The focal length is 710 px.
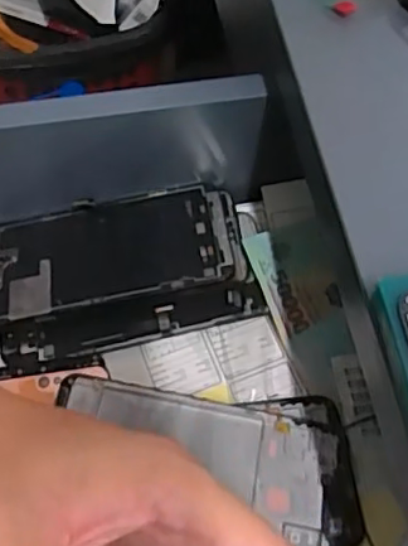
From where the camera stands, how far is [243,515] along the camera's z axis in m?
0.219

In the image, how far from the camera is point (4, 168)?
420mm

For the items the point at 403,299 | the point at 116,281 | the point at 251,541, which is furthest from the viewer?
the point at 116,281

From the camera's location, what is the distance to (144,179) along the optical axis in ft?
1.478

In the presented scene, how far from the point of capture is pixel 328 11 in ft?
1.168

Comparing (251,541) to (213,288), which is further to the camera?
(213,288)

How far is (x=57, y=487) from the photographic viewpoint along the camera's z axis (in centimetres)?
19.9

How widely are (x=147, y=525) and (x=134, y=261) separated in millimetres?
242

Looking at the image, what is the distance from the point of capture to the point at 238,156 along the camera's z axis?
1.497 ft

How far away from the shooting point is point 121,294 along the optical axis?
1.408 ft

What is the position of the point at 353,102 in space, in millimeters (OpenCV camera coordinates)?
(72, -82, 339)

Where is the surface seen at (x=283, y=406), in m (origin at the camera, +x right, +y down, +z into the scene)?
(0.043, 0.071, 0.406)

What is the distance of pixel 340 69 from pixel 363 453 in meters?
0.203

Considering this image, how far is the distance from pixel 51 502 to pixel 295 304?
0.260m

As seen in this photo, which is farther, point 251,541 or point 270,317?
point 270,317

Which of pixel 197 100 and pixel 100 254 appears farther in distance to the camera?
pixel 100 254

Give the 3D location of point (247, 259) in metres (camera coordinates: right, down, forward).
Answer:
(0.026, -0.009, 0.435)

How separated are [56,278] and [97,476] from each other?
9.83 inches

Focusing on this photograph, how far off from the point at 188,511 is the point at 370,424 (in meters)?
0.217

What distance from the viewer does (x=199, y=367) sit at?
430mm

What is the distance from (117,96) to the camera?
395 mm

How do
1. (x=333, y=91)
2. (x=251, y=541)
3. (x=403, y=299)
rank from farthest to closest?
(x=333, y=91) > (x=403, y=299) > (x=251, y=541)

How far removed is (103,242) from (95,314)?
48 millimetres
